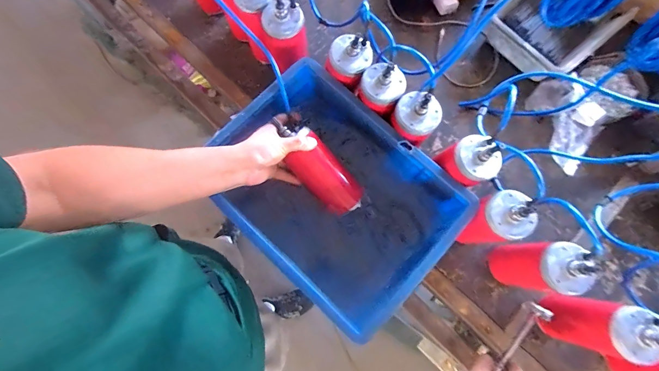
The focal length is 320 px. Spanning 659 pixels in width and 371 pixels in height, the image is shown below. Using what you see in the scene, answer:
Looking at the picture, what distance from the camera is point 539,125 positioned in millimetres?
702

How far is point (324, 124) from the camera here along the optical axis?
1.939 ft

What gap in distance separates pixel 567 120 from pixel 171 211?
4.244 ft

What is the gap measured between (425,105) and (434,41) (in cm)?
35.4

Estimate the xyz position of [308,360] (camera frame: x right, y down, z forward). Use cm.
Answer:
(-8.4, 69.6, 125.5)

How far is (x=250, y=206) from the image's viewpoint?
59.4cm

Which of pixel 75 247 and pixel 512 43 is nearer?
pixel 75 247

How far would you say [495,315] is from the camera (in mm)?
600

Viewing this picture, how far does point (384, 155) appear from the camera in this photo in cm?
56.7

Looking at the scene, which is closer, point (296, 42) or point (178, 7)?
point (296, 42)

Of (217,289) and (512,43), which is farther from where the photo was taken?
(512,43)

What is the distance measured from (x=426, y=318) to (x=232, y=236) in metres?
0.89

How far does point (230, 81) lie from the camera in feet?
2.36

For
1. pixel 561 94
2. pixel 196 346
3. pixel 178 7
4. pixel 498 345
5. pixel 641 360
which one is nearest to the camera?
pixel 196 346

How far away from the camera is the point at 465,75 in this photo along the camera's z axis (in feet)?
2.32

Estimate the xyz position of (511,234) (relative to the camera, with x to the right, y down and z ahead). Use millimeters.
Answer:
(272, 74, 472)

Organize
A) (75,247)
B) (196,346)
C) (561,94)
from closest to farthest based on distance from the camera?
(75,247)
(196,346)
(561,94)

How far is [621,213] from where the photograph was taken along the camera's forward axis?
2.093ft

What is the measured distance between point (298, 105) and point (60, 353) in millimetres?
487

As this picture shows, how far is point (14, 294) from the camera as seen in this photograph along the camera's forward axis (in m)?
0.21

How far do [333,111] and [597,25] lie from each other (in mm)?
643

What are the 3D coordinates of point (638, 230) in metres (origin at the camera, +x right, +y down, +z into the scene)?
(0.631, 0.092, 0.644)

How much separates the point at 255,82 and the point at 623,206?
816 millimetres
